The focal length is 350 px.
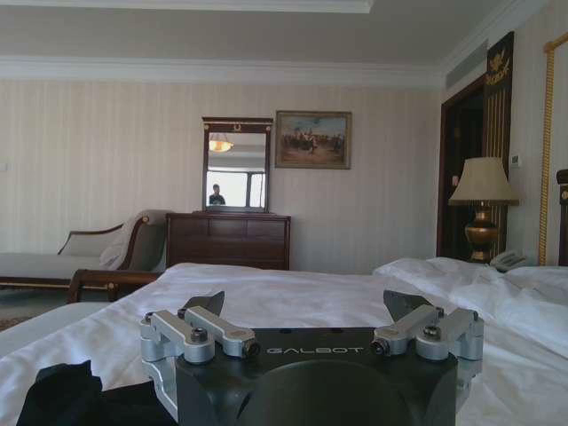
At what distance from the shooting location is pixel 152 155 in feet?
12.123

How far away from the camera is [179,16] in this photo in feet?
9.243

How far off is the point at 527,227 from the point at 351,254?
5.594 ft

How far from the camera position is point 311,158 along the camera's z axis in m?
3.671

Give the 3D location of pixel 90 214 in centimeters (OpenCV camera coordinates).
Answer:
(-207.0, -3.7, 370.6)

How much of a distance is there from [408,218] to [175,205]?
96.97 inches

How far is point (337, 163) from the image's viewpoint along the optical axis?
367.0 centimetres

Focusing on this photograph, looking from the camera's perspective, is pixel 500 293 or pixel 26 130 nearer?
pixel 500 293

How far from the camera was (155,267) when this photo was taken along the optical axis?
3599mm

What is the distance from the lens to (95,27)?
3002 millimetres

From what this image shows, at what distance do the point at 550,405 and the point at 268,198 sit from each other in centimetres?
320.3

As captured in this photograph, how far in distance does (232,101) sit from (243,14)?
1019mm

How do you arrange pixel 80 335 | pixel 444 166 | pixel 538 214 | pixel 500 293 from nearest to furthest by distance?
pixel 80 335, pixel 500 293, pixel 538 214, pixel 444 166

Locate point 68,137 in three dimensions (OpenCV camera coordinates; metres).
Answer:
(-2.294, -0.859, 3.695)

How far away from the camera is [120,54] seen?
351.0 cm

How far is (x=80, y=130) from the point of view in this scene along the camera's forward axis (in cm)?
369.4

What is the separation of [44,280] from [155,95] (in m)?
2.085

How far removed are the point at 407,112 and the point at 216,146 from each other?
2031 millimetres

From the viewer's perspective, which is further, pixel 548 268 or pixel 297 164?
pixel 297 164

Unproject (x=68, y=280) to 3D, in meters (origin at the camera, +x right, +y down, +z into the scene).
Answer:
(-1.882, 0.542, 3.032)

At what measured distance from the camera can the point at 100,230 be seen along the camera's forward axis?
3.693 metres

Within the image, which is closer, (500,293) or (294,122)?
(500,293)

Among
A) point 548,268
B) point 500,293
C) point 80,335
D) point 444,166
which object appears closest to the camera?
point 80,335
